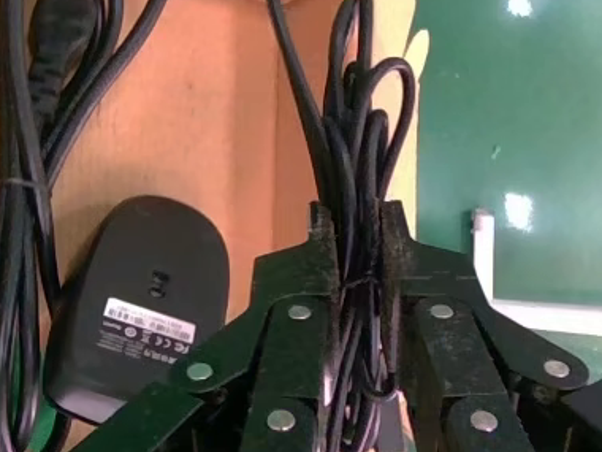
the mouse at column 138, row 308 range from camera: 257 mm.
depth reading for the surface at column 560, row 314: 1581 mm.
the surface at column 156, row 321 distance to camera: 260 mm.
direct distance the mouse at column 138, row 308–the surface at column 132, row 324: 7 mm.
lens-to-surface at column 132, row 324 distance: 253 mm.
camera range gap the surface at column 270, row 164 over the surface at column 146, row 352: 91 mm.
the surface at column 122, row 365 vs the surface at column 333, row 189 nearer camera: The surface at column 333, row 189.
